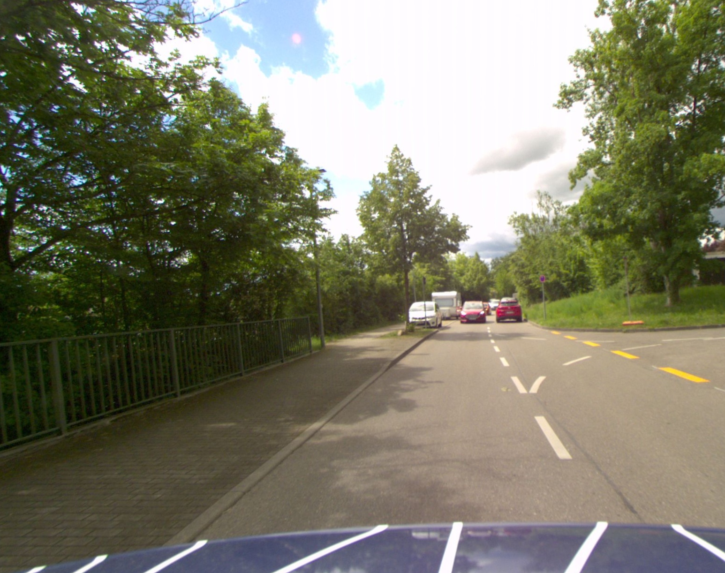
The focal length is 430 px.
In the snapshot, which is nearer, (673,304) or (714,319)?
(714,319)

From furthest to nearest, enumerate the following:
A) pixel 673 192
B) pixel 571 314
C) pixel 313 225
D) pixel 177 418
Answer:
pixel 571 314
pixel 673 192
pixel 313 225
pixel 177 418

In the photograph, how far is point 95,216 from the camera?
10105mm

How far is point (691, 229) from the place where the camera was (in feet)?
54.1

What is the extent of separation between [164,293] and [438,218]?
1358 centimetres

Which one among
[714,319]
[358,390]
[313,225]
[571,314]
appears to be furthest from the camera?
[571,314]

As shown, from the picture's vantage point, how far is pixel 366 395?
7.94 m

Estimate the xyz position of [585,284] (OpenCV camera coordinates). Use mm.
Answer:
(19932, -257, 34969)

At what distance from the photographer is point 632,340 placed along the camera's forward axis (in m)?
12.5

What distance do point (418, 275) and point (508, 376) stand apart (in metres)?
34.4

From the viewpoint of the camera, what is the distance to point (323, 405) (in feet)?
24.1

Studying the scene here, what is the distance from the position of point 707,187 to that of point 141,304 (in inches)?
799

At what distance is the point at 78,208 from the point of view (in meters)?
8.31

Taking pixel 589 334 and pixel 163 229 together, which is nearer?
pixel 163 229

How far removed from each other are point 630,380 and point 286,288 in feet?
33.6

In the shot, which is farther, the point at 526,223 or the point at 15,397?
the point at 526,223

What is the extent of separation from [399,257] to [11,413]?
1420cm

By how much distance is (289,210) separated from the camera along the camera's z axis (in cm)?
1031

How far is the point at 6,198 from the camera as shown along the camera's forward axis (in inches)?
276

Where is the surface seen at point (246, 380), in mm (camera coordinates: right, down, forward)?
(-2305, 2022, 9750)

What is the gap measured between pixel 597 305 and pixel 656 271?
148 inches

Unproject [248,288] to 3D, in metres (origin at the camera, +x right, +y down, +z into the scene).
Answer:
(-2.95, 0.09, 12.89)

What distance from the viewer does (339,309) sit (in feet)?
79.4
